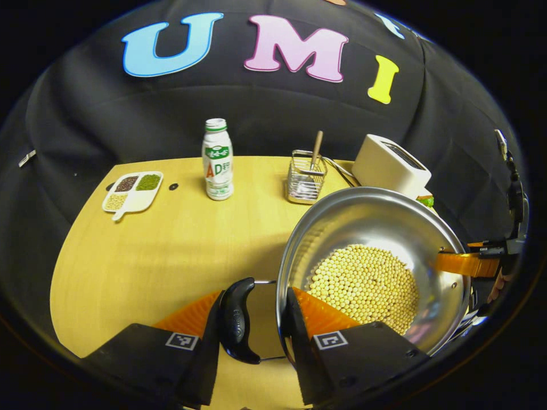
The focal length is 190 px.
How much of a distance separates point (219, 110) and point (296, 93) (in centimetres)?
27.1

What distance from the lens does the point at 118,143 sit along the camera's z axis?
1.431ft

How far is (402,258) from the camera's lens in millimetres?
225

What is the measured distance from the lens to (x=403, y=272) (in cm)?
20.7

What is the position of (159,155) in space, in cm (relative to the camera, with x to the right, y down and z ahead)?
(-41.1, -20.9, 54.8)

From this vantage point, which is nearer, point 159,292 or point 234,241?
point 159,292

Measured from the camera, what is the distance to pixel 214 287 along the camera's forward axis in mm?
259

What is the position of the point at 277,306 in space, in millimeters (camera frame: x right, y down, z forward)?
(5, 77, 106)

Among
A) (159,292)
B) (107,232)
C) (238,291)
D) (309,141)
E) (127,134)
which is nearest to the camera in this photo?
(238,291)

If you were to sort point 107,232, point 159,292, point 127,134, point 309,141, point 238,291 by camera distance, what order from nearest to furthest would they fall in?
point 238,291
point 159,292
point 107,232
point 127,134
point 309,141

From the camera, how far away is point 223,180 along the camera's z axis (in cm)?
37.7

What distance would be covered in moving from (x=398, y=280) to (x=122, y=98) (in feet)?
2.803

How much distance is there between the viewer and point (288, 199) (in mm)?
446

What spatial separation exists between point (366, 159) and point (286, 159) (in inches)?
10.50

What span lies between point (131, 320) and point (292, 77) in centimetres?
82.4

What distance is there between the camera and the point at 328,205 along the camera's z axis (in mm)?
193

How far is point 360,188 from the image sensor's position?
21.5 centimetres

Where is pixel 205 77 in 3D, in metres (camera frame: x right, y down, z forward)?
(-0.197, -0.458, 0.405)

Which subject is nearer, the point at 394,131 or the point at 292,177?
the point at 292,177

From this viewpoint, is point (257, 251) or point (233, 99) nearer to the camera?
point (257, 251)

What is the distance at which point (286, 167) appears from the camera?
561mm

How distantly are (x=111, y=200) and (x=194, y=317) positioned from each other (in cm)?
46.1

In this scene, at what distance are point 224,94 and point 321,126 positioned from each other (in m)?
0.376
